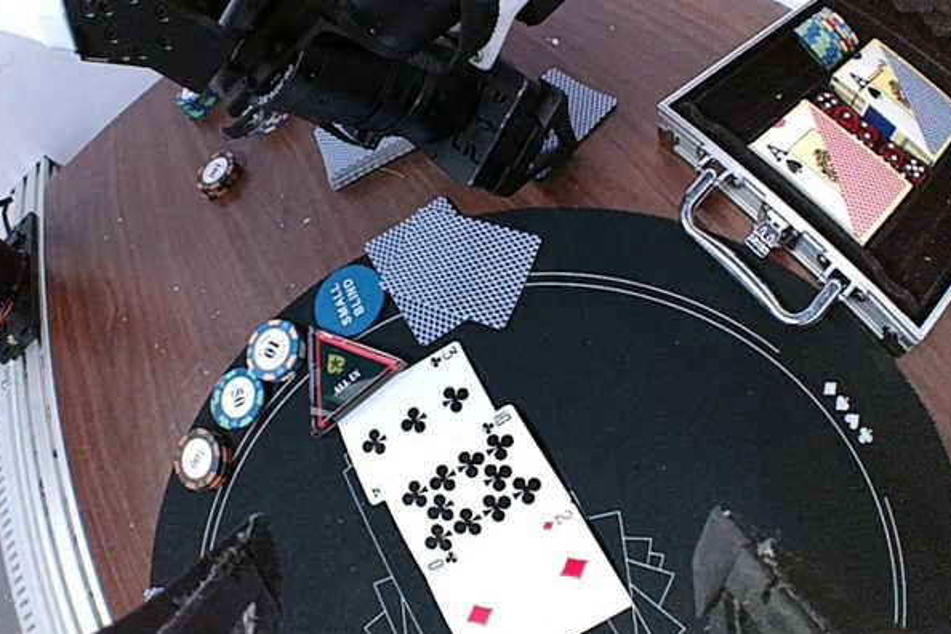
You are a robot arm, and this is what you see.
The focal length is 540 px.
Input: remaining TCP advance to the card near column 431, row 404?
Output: 17.2cm
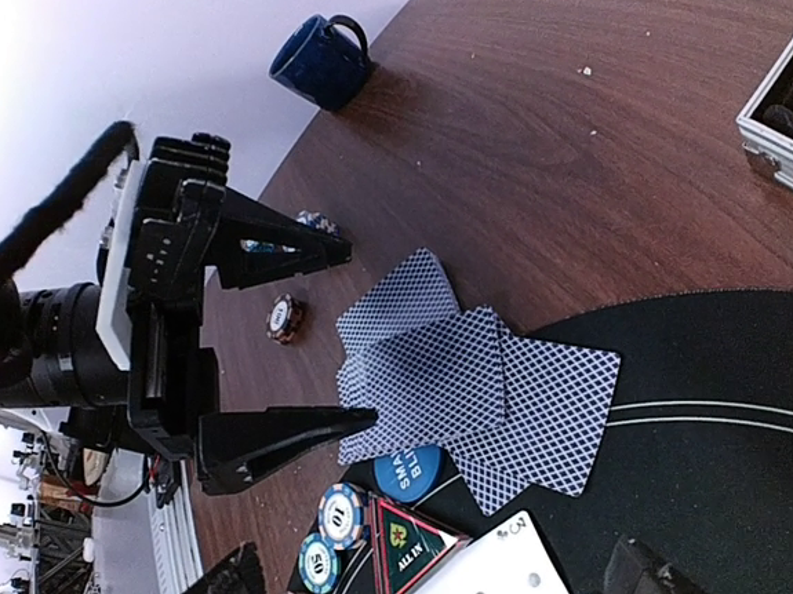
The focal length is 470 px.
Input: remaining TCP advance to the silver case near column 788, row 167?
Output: 9.2cm
